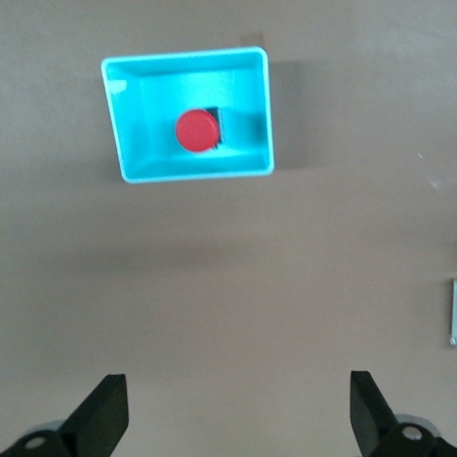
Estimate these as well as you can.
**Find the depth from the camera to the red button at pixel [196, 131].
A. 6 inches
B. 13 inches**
B. 13 inches

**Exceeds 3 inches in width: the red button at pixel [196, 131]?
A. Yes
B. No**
B. No

